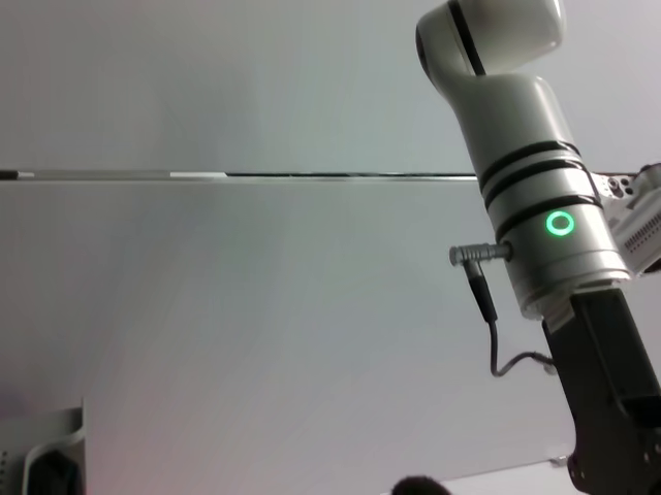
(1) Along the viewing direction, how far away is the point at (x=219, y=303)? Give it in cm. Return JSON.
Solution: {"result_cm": 60.7}
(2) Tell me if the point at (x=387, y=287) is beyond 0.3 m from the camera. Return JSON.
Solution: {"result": true}
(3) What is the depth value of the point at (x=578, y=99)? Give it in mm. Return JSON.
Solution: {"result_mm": 734}
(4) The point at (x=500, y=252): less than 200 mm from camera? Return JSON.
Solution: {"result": false}
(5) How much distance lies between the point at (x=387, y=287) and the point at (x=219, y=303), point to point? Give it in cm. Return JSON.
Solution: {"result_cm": 18.4}
